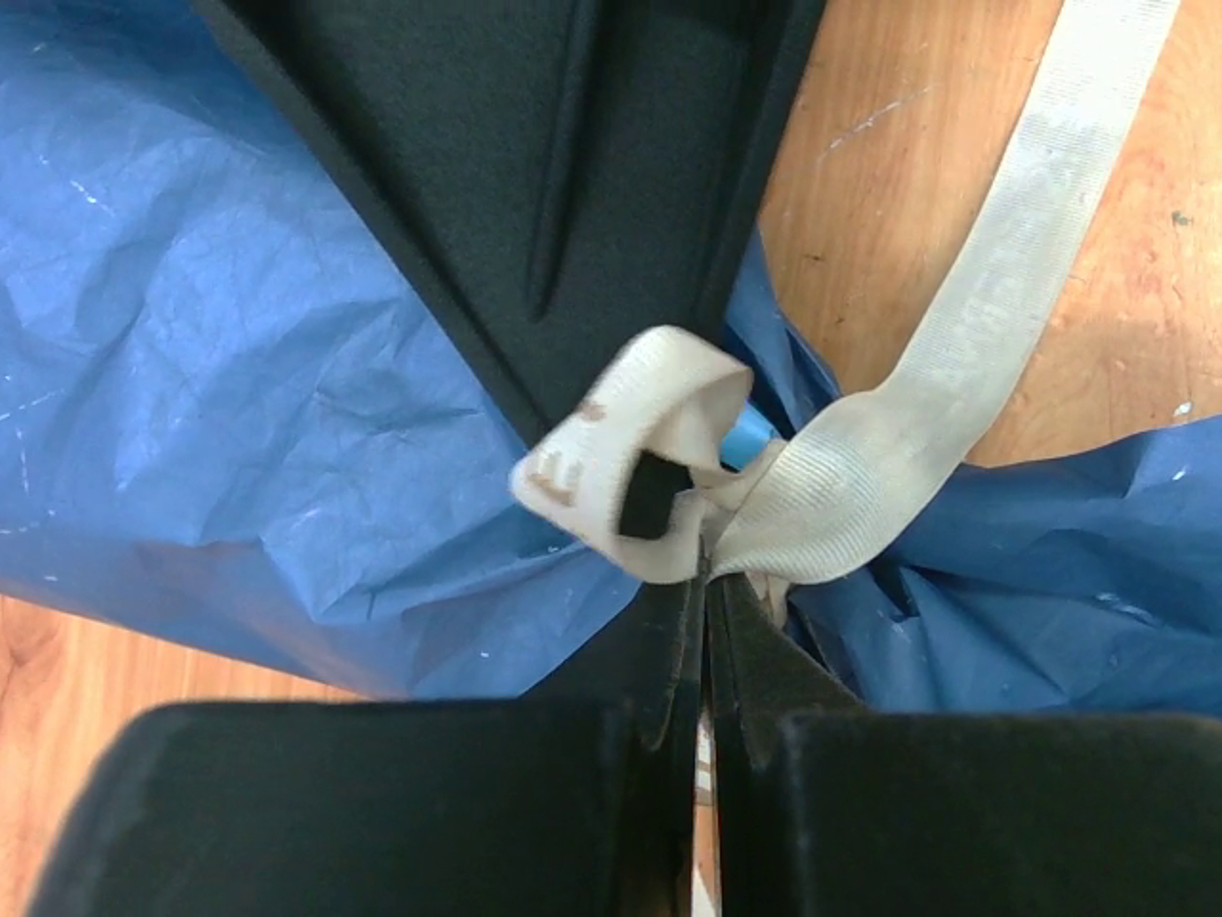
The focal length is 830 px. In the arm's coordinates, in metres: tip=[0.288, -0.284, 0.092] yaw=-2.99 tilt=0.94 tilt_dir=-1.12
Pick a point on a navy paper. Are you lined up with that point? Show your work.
Navy paper: at (207, 449)
Where the gripper would land if lowered vertically: (822, 541)
Gap right in the picture: about -0.097 m
Gap up in the picture: about 0.021 m
Picture right, in the arm's axes = (cos(yaw), sin(yaw)) = (cos(-2.99), sin(-2.99)) = (-0.989, -0.151)
Picture up, in the arm's axes = (-sin(yaw), cos(yaw)) = (0.151, -0.989)
Move = gap right * picture right + gap up * picture up = -0.097 * (-0.989, -0.151) + 0.021 * (0.151, -0.989) = (0.099, -0.006) m
Goal = tip + move = (0.288, -0.284) + (0.099, -0.006) = (0.387, -0.290) m
Distance to move = sqrt(0.099^2 + (-0.006)^2) = 0.099 m
Lined up (within 0.02 m)? 0.099 >= 0.02, so no
